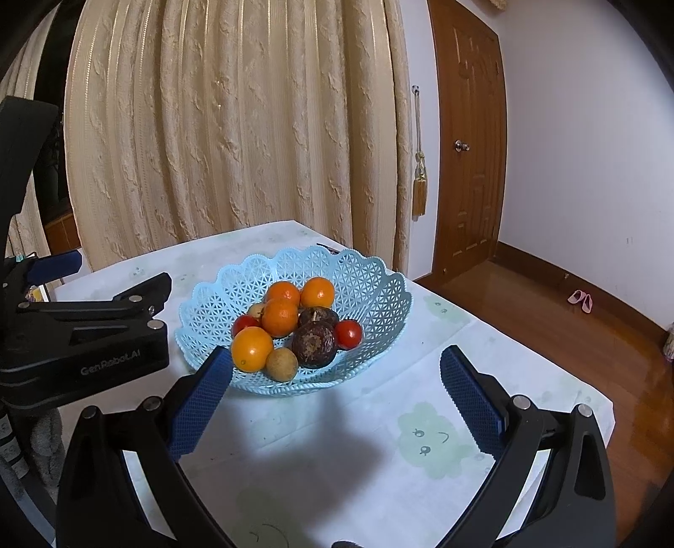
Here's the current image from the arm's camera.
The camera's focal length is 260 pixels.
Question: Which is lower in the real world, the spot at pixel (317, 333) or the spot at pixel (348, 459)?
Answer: The spot at pixel (348, 459) is lower.

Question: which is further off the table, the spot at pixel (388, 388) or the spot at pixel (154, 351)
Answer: It's the spot at pixel (154, 351).

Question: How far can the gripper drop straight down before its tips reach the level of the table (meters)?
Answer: The drop is 0.085 m.

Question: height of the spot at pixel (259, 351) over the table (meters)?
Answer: Its height is 0.029 m.

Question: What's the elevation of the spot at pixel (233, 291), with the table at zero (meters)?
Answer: It's 0.031 m up.

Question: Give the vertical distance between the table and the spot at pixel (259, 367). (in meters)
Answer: Its height is 0.017 m.

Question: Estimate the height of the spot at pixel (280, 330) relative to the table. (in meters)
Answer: Its height is 0.021 m.

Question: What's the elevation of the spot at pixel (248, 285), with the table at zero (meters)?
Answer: Its height is 0.028 m.

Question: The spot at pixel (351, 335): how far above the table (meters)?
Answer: It's 0.020 m up.

